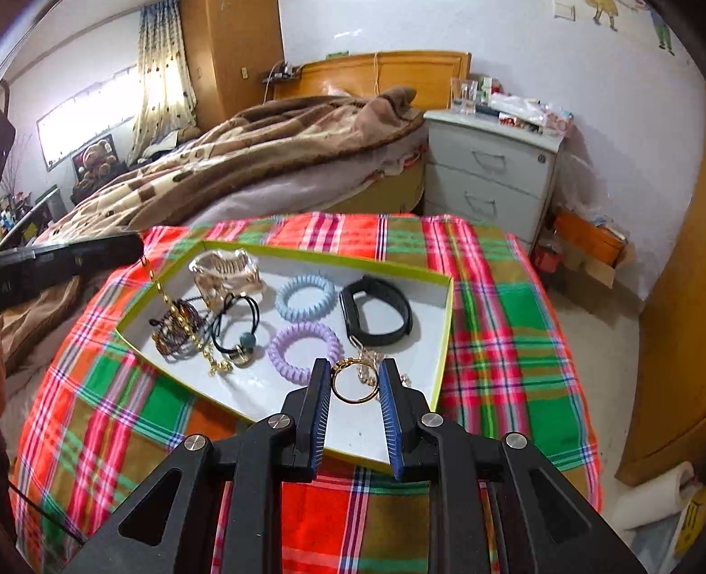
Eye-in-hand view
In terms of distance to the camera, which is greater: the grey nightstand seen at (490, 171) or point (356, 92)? point (356, 92)
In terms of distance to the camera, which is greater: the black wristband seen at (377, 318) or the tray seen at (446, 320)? black wristband
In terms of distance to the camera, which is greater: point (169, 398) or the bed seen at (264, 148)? bed seen at (264, 148)
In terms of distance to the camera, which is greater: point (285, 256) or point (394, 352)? point (285, 256)
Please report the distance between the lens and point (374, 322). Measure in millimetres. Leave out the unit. 224
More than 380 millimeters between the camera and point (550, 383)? no
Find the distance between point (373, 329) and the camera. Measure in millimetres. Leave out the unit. 218
